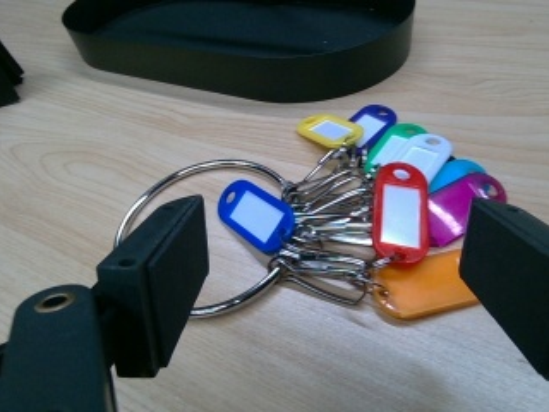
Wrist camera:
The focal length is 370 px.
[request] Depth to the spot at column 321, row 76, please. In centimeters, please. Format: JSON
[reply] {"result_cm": 21.5}
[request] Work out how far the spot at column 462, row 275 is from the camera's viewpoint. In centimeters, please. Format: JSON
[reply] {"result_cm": 9.6}
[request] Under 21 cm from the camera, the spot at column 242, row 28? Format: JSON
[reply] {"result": false}
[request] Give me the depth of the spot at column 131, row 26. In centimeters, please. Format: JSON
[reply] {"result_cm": 35.4}
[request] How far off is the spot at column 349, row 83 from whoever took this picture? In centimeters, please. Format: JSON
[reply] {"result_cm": 22.2}
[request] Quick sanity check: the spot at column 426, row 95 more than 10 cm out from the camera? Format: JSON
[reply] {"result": true}
